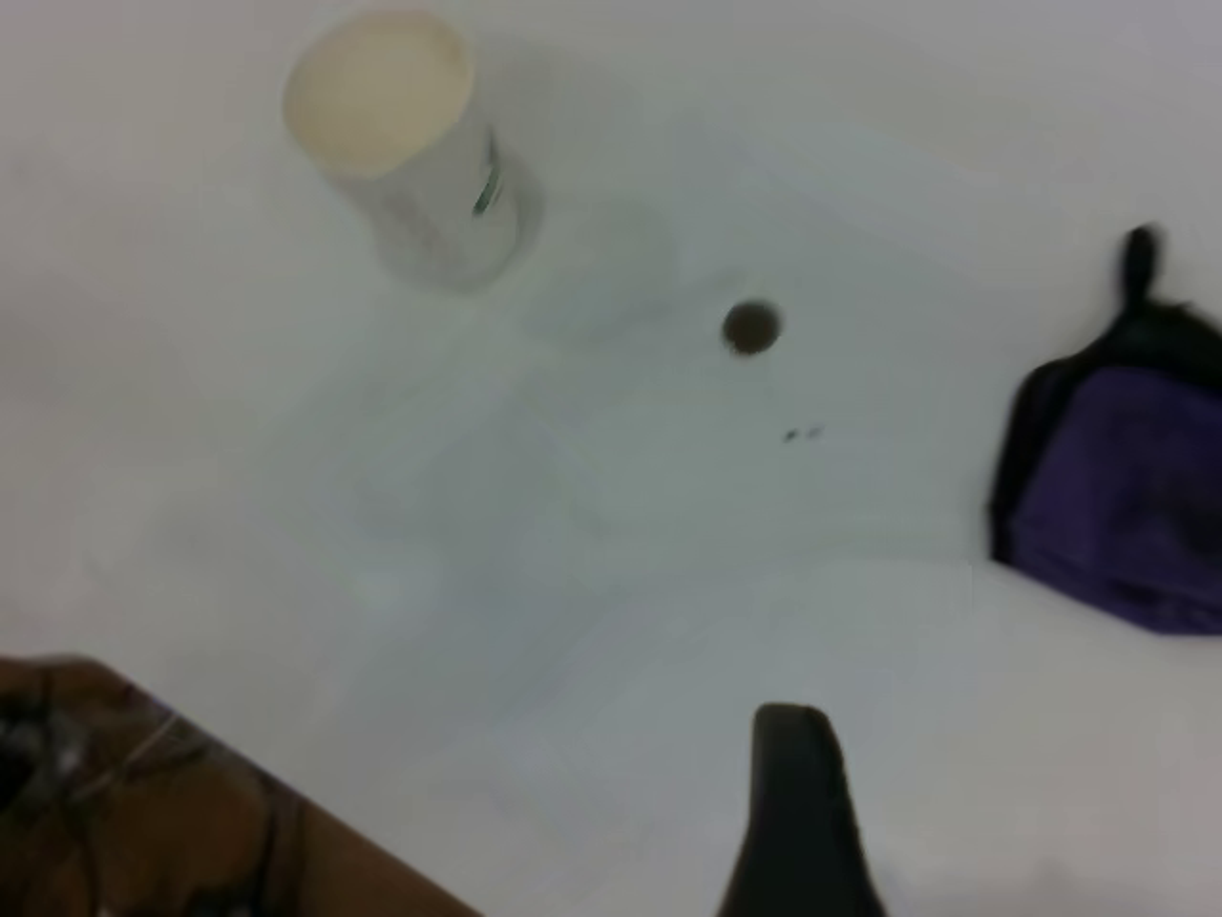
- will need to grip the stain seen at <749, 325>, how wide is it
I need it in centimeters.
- roughly 3.1 cm
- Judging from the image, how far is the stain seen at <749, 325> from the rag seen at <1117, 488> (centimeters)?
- roughly 17.7 cm
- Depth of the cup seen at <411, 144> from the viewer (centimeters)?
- roughly 50.8 cm
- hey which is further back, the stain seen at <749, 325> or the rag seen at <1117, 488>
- the stain
